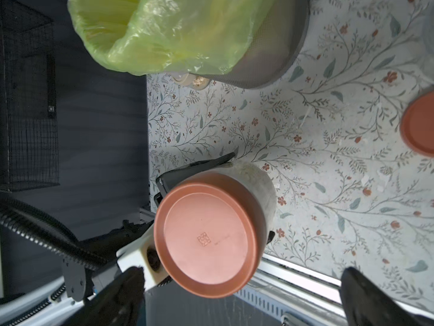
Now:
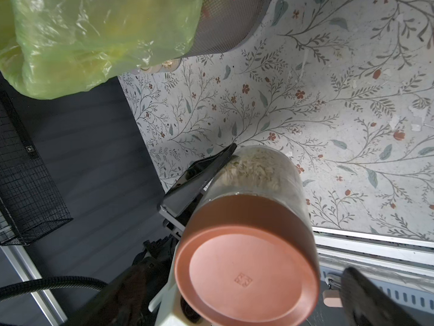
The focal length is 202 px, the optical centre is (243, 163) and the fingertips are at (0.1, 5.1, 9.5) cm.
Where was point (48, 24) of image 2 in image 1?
[155, 22]
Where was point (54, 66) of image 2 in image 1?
[138, 48]
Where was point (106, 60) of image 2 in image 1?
[170, 58]
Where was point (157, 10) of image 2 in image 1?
[218, 40]
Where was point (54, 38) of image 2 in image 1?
[153, 31]
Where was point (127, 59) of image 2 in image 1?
[184, 62]
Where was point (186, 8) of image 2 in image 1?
[237, 45]
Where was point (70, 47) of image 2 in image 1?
[158, 40]
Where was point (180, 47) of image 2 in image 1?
[223, 68]
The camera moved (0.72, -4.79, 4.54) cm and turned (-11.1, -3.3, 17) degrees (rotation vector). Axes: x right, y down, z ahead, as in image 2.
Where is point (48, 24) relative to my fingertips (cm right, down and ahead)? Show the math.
Match in image 1: (155, 22)
Lens distortion: small, but non-square pixels can throw off triangulation
Depth by eye ~ 11.7 cm
Right of the camera ~ -11.3 cm
Down from the camera ~ -7.5 cm
Offset = (right, down, depth) - fingertips = (-11.3, -7.5, 11.7) - (0.1, 5.1, 9.5) = (-11.4, -12.6, 2.2) cm
Between the fingers? no
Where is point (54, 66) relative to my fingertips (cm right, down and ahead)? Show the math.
Match in image 1: (138, 48)
Lens distortion: small, but non-square pixels can throw off triangulation
Depth by eye ~ 14.5 cm
Right of the camera ~ -13.6 cm
Down from the camera ~ -6.5 cm
Offset = (right, down, depth) - fingertips = (-13.6, -6.5, 14.5) - (0.1, 5.1, 9.5) = (-13.7, -11.6, 5.0) cm
Between the fingers? no
